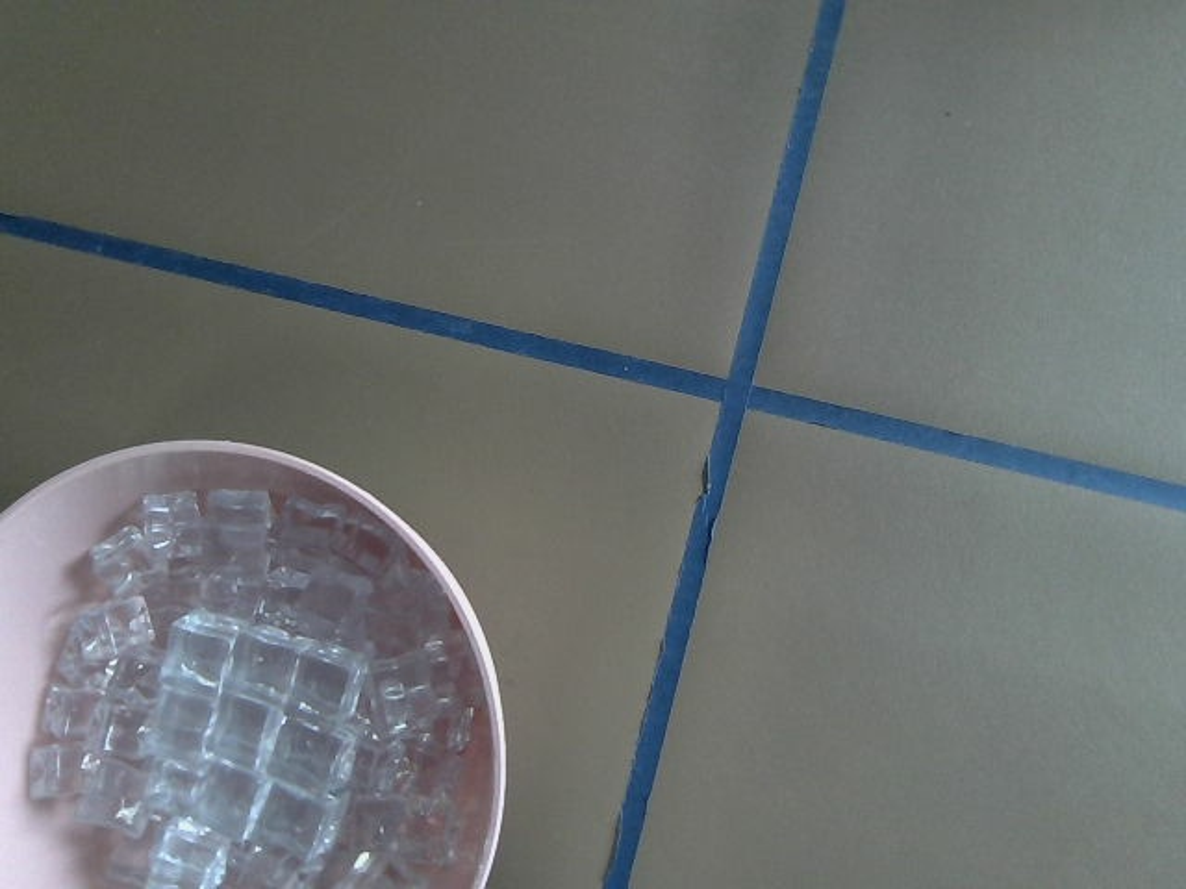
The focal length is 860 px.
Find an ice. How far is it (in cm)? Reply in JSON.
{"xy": [56, 763], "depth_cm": 31.8}
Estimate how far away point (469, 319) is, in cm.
37.0
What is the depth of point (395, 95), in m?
0.378
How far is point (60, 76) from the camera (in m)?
0.390
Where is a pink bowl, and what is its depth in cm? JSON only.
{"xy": [50, 526], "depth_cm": 29.5}
